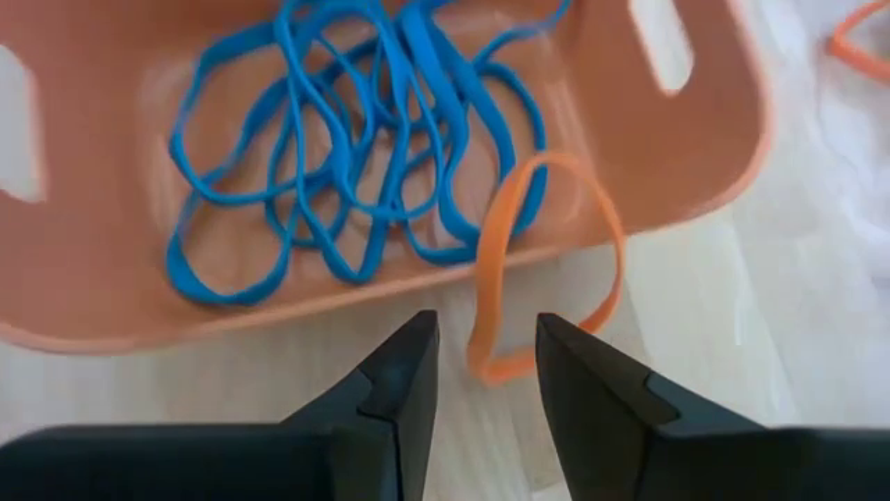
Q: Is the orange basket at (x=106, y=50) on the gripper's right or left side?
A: left
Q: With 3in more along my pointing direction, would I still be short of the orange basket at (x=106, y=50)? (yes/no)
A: No.
